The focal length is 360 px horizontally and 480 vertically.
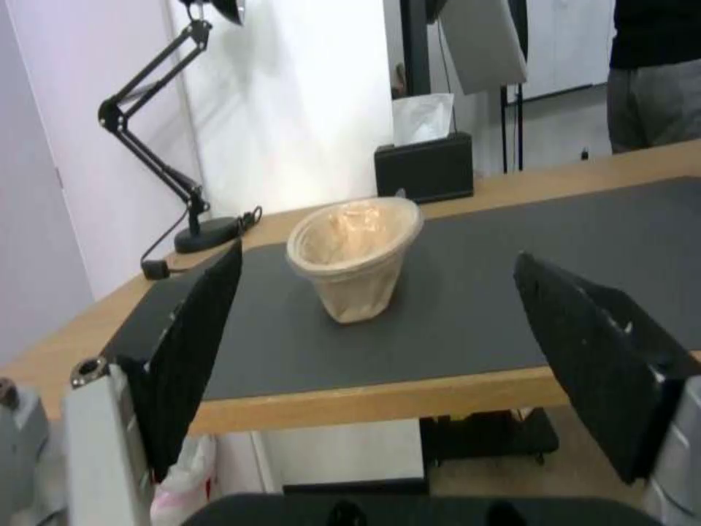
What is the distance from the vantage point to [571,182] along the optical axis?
0.661 meters

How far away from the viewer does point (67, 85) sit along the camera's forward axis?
92.1cm

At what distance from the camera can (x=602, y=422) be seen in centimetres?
8.6

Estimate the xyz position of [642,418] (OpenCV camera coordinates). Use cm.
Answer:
(6.2, 2.4, 7.4)

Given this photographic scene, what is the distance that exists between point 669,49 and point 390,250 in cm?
110.8

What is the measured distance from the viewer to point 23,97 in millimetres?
901

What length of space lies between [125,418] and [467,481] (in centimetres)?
131.8

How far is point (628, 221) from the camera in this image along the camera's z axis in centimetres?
45.7

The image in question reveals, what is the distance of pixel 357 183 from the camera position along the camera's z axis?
2.993 ft

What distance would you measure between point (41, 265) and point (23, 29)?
0.453m

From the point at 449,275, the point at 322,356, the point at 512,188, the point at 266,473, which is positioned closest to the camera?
the point at 322,356

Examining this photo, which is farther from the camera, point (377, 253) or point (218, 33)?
point (218, 33)

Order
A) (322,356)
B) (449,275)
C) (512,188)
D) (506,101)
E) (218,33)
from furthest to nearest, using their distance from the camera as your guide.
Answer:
(506,101) > (218,33) > (512,188) > (449,275) > (322,356)

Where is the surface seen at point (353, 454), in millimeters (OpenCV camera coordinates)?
(11, 485, 1208)

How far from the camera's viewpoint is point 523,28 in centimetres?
178.1

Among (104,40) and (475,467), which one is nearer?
(104,40)

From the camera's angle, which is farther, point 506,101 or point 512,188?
point 506,101

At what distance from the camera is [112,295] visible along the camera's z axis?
0.613 metres

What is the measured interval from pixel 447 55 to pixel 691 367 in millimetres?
2899

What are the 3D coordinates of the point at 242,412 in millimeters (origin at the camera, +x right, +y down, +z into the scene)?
(-98, 100, 321)

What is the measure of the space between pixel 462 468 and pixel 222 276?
131.6 cm

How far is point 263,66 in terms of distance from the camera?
34.50 inches

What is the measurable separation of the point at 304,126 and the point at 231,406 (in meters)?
0.678
